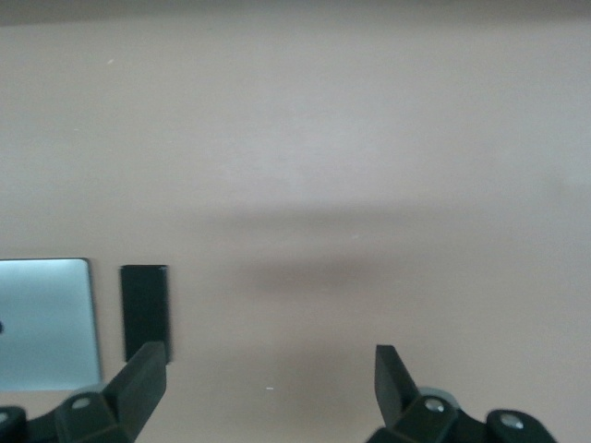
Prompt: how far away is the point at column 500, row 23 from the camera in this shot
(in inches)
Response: 20

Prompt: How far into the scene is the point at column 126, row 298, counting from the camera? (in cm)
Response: 55

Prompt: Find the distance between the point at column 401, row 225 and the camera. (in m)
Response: 0.53

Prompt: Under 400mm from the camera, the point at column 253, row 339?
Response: No.

